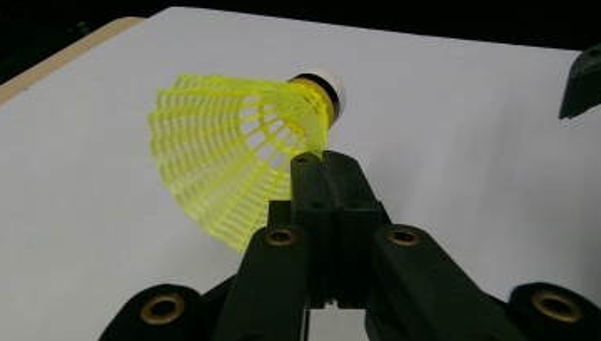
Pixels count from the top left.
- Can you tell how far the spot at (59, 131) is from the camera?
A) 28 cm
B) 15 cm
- A) 28 cm
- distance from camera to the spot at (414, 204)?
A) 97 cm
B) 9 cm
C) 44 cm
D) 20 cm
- D) 20 cm
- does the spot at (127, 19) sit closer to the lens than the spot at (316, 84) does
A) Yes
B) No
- B) No
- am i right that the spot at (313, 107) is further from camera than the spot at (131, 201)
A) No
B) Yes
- A) No
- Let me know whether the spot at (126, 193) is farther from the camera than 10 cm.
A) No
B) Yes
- B) Yes
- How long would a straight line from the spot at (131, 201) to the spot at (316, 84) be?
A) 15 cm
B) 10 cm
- A) 15 cm
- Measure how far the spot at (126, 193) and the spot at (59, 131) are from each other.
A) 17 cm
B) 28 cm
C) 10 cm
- C) 10 cm
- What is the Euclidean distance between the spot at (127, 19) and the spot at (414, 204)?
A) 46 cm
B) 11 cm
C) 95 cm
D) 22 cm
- A) 46 cm
